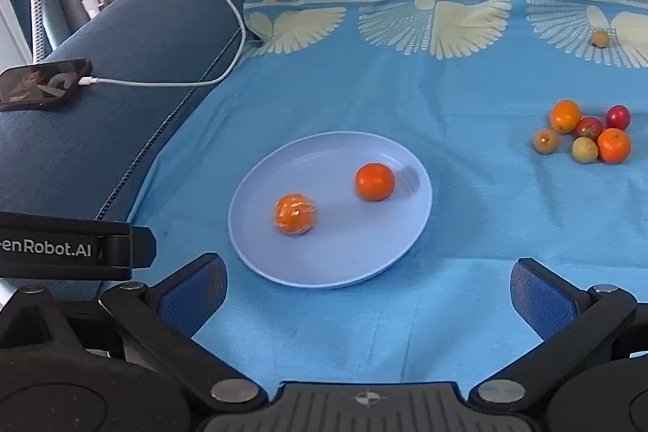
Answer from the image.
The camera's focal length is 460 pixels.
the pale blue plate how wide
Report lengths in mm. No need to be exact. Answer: 192 millimeters
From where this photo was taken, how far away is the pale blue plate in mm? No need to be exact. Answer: 408 millimeters
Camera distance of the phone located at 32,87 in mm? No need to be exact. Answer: 400 millimeters
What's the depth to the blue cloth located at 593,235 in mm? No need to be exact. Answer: 371 millimeters
